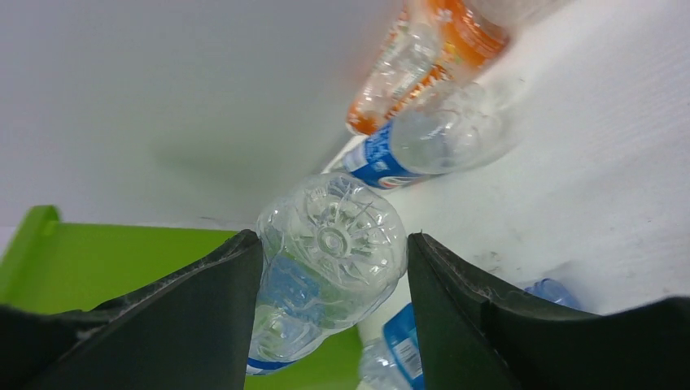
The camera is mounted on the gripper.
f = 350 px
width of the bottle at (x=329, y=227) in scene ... 53 mm
